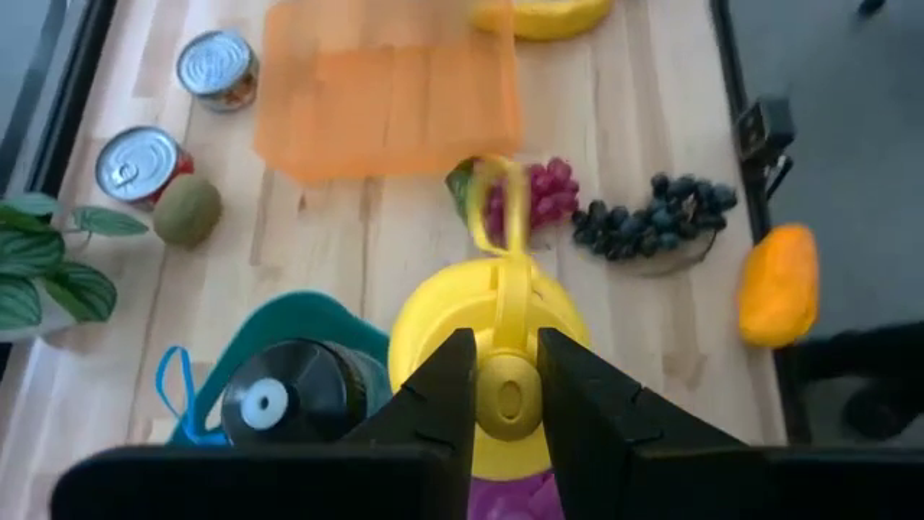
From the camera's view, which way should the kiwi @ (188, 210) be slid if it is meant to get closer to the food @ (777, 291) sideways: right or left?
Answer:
Right.
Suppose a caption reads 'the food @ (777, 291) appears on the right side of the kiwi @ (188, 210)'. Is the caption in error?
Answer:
No.
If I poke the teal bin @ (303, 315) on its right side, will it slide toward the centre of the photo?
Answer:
No.
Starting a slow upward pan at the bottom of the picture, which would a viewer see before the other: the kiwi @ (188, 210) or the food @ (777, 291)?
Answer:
The food.
